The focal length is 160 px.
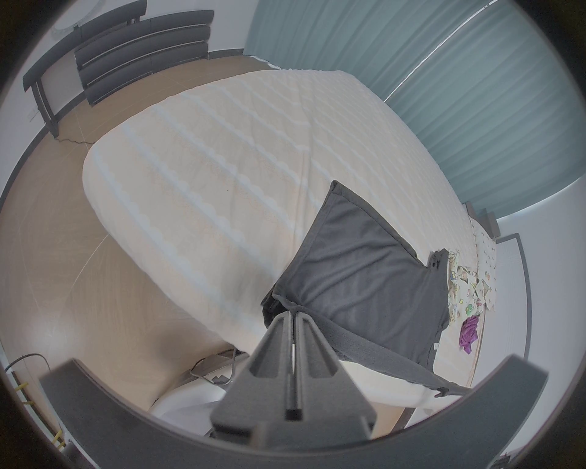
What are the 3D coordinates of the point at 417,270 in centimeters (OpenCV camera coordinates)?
(33.8, 9.6, 35.2)

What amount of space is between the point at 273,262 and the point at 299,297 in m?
0.06

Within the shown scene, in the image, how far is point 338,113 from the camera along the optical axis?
0.44 meters

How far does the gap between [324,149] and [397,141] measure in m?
0.53

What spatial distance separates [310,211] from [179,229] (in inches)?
8.18

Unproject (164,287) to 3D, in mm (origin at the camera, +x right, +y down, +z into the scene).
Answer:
(-177, 74, 177)

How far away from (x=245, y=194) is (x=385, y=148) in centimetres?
54.9

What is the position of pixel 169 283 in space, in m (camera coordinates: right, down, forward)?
(-0.166, 0.066, 0.177)

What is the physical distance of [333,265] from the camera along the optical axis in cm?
25.5

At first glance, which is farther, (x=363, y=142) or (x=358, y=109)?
(x=358, y=109)

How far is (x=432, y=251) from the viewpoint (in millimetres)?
430

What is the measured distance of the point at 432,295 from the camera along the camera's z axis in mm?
352

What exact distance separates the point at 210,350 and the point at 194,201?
0.57 m

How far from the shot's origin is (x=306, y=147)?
0.32 metres

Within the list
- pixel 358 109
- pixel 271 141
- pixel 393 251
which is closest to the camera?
pixel 271 141

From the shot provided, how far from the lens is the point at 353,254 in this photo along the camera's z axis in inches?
10.84

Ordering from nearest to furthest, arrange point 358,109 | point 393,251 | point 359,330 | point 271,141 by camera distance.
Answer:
point 359,330, point 271,141, point 393,251, point 358,109

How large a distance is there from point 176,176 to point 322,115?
42.2 cm

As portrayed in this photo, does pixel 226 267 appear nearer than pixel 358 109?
Yes

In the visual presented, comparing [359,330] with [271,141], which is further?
[271,141]

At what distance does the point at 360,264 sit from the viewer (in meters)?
0.28

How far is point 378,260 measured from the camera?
0.30 metres

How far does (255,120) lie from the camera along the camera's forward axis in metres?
0.30
